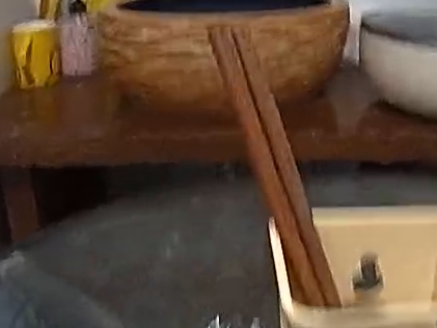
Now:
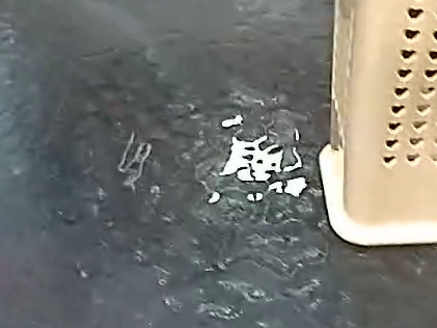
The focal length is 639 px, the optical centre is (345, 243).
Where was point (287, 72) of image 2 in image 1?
out of view
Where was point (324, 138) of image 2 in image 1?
out of view
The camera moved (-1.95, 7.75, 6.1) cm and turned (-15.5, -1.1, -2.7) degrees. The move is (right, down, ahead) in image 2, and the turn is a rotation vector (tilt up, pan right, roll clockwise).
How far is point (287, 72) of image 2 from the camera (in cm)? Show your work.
Same point in image 1: out of view, so can't triangulate
Depth by eye ≈ 33.8 cm
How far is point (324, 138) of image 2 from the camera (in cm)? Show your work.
Same point in image 1: out of view, so can't triangulate
Depth by eye ≈ 29.6 cm
